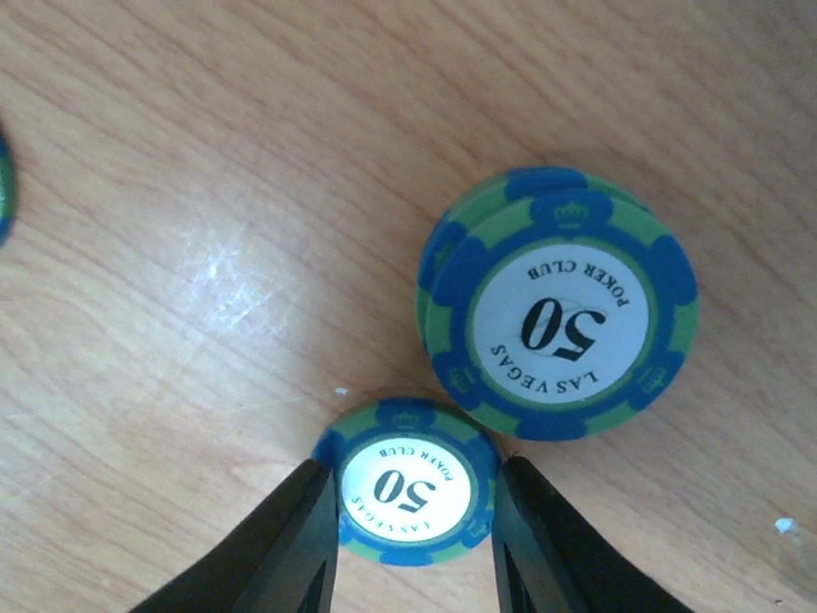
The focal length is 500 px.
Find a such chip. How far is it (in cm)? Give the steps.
Location: (415, 466)
Edges: (338, 503), (498, 453)
Span in pixels = sqrt((498 - 338)^2 + (503 - 453)^2) = 168 px
Physical span ≈ 3.2 cm
Depth = focal length * physical span / span in pixels = 500 * 3.2 / 168 = 9.5 cm
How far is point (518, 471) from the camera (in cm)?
8.2
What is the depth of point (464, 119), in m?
0.076
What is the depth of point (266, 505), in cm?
7.1
